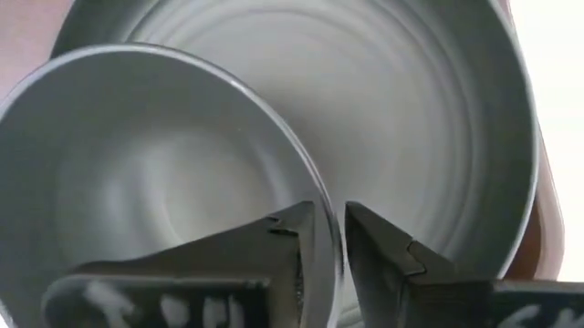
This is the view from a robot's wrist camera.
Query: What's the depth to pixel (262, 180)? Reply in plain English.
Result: The camera's distance to pixel (262, 180) comes out to 6.3 in.
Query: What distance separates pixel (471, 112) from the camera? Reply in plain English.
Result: The image puts pixel (471, 112) at a depth of 5.7 in.
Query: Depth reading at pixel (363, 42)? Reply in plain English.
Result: Pixel (363, 42) appears at a camera distance of 6.1 in.
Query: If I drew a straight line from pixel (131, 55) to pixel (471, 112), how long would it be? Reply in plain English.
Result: The real-world distance between pixel (131, 55) and pixel (471, 112) is approximately 6.0 in.
